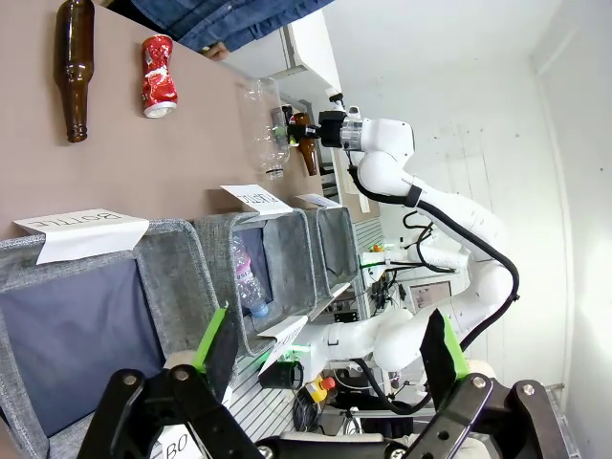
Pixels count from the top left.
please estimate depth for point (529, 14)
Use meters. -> 2.09
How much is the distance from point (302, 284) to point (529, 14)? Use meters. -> 3.07
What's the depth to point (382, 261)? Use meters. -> 2.09
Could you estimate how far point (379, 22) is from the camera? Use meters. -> 2.47
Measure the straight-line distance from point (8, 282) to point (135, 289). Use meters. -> 0.18
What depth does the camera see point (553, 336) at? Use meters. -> 3.06
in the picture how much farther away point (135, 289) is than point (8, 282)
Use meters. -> 0.17
